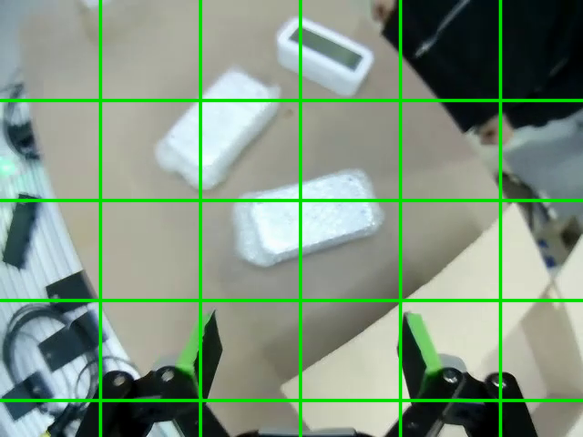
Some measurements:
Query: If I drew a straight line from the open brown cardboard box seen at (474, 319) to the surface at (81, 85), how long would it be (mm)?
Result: 644
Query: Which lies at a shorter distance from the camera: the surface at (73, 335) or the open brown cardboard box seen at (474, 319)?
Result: open brown cardboard box seen at (474, 319)
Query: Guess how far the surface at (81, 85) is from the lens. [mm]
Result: 430
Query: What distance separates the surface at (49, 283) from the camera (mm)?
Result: 497
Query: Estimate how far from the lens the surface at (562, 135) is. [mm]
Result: 1686
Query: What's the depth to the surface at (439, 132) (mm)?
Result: 476
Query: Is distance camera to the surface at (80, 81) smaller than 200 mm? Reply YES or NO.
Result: NO
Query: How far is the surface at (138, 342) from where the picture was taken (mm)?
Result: 370
